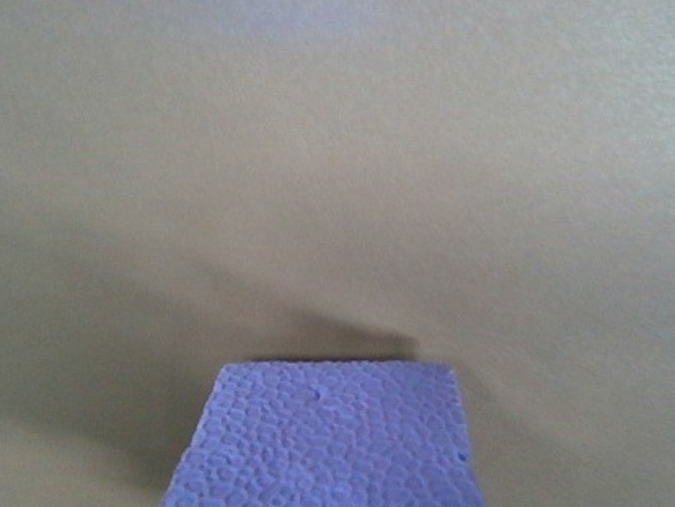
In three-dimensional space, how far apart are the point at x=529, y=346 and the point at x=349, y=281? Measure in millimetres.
54

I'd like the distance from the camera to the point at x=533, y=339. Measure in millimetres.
172

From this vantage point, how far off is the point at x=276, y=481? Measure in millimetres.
117

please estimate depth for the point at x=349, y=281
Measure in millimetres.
168

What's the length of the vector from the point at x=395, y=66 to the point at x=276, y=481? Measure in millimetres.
96

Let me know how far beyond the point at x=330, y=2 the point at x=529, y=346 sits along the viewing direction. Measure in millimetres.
27

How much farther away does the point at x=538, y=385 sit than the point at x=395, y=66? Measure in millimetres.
27

